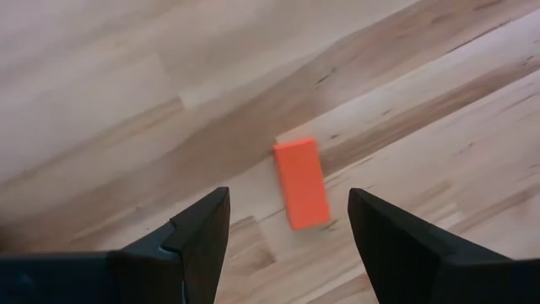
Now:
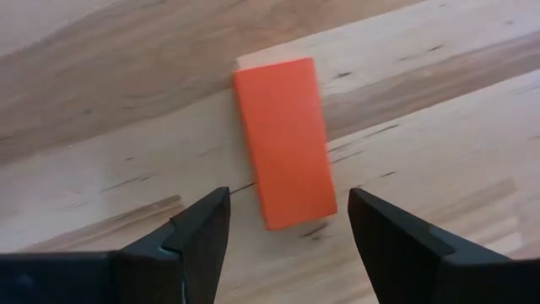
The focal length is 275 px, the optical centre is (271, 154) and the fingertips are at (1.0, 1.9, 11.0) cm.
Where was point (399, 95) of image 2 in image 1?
[368, 141]
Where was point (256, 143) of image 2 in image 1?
[289, 185]
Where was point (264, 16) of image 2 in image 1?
[289, 112]
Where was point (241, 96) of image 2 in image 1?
[278, 160]
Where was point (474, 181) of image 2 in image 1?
[423, 185]
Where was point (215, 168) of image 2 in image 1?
[266, 198]
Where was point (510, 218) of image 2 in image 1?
[451, 203]
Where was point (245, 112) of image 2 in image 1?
[284, 170]
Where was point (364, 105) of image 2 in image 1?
[348, 151]
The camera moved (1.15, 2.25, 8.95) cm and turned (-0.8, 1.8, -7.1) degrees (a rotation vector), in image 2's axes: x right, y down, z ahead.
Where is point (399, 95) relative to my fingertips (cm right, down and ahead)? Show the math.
In image 1: (368, 141)
Lens distortion: small
With the camera's turn undone = (368, 141) rotated by (0.8, -1.8, 7.1) degrees = (360, 149)
Parallax in y = 149 - 95 = 54 px
Pixels from centre = 149 - 154 = -5 px
Depth = (focal length * move down - pixels from centre * move ahead) / parallax = (275 * 2.25 - (-5) * 8.95) / 54 = (618.75 - (-44.75)) / 54 = 663.5 / 54 = 12.3 cm
Right of the camera = (x - centre x) * depth / focal length = (399 - 271) * 12.3 / 275 = 5.7 cm
Down from the camera = (y - centre y) * depth / focal length = (95 - 154) * 12.3 / 275 = -2.6 cm
From the fingertips = (right, down, depth) - fingertips = (5.7, -2.6, 12.3) - (1.0, 1.9, 11.0) = (4.7, -4.5, 1.3) cm
Between the fingers? no
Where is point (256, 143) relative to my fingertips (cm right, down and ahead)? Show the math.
In image 1: (289, 185)
Lens distortion: small
With the camera's turn undone = (289, 185) rotated by (0.8, -1.8, 7.1) degrees = (277, 183)
Parallax in y = 183 - 143 = 40 px
Pixels from centre = 183 - 154 = 29 px
Depth = (focal length * move down - pixels from centre * move ahead) / parallax = (275 * 2.25 - 29 * 8.95) / 40 = (618.75 - 259.55) / 40 = 359.2 / 40 = 9.0 cm
Right of the camera = (x - centre x) * depth / focal length = (256 - 271) * 9.0 / 275 = -0.5 cm
Down from the camera = (y - centre y) * depth / focal length = (143 - 154) * 9.0 / 275 = -0.4 cm
From the fingertips = (right, down, depth) - fingertips = (-0.5, -0.4, 9.0) - (1.0, 1.9, 11.0) = (-1.5, -2.3, -2.0) cm
Between the fingers? no
